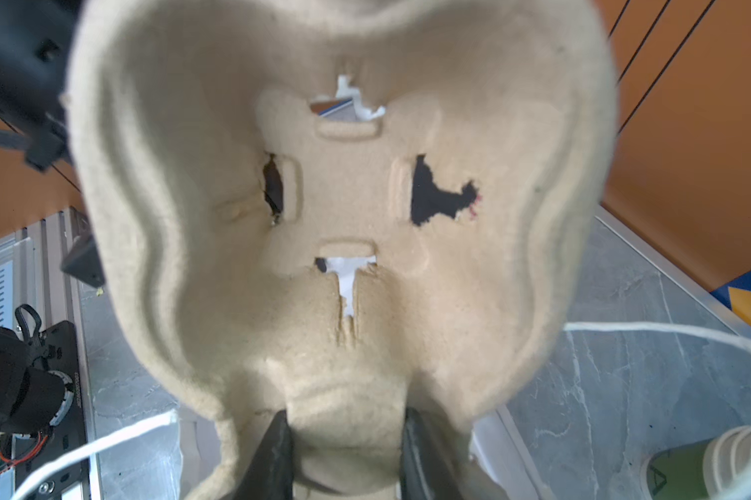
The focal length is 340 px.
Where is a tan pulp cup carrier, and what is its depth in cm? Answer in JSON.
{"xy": [347, 179], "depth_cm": 10.5}
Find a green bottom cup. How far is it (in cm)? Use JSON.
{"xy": [709, 474], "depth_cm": 25.3}
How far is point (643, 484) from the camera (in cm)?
32.8
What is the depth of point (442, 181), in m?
0.101
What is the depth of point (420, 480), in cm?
6.9
